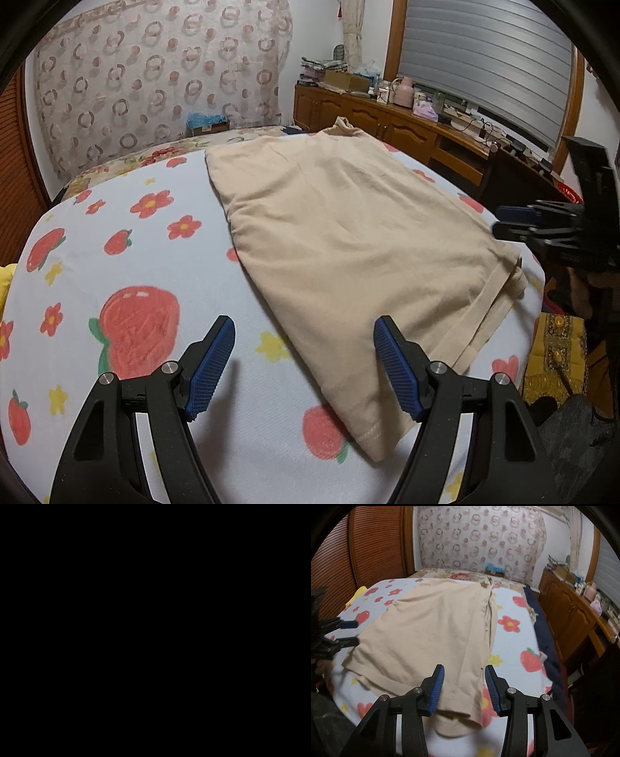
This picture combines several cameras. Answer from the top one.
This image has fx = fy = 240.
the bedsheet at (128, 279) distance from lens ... 15.5cm
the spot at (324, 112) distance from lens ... 170.7cm
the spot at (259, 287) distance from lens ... 15.6cm
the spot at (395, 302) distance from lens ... 14.0cm
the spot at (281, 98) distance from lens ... 186.7cm
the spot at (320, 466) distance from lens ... 9.0cm
